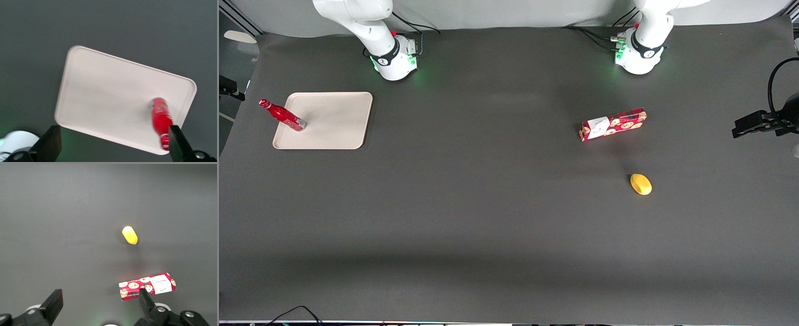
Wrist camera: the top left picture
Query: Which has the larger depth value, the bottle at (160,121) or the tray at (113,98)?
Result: the tray
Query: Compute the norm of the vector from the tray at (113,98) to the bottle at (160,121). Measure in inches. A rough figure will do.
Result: 7 in
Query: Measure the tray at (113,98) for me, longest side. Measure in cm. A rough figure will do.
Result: 38 cm
